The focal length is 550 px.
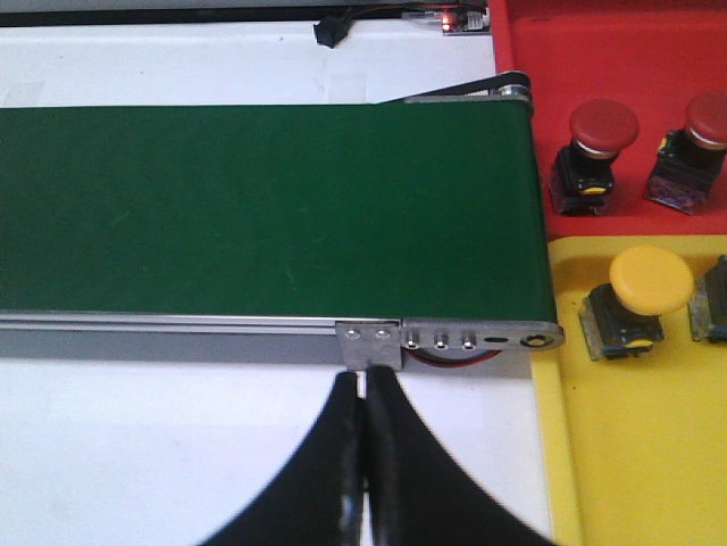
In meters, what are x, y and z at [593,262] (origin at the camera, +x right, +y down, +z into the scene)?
(0.133, 0.001, 0.328)

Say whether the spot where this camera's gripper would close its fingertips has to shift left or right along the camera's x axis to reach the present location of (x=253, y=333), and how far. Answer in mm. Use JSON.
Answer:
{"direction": "left", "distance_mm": 61}

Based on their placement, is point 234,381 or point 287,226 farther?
point 234,381

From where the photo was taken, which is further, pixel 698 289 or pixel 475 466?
pixel 698 289

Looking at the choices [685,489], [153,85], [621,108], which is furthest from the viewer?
[153,85]

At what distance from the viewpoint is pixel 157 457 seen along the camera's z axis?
31.9 centimetres

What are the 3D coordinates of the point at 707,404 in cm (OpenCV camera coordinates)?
(18.6, 7.8, 30.6)

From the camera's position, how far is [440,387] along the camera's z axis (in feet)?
1.066

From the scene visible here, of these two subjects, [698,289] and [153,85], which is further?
[153,85]

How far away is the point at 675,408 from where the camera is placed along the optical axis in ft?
1.005

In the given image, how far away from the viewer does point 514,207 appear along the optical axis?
0.299 metres

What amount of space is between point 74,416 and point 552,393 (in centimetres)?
27.5

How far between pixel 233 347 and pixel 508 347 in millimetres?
168

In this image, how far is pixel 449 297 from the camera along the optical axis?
0.908 ft

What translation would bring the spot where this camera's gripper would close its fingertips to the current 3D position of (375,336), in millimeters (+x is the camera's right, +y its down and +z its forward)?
(4, 7, 168)

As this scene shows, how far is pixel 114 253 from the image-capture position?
306mm

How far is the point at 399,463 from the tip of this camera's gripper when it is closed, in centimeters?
3.9

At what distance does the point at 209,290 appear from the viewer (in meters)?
0.291

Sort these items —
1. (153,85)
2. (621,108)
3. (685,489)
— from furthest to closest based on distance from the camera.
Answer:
1. (153,85)
2. (621,108)
3. (685,489)

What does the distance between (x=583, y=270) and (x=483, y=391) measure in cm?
9.4

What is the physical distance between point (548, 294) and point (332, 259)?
110mm

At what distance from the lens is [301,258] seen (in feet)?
0.968

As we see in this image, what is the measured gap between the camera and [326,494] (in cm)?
7.1

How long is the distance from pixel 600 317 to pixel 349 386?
0.781 ft

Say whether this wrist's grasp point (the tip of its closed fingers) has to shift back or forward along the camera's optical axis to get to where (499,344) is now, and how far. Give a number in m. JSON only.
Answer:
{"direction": "forward", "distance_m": 0.163}

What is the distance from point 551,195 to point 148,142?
0.259 meters

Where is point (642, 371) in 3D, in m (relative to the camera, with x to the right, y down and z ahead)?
(0.156, 0.062, 0.317)
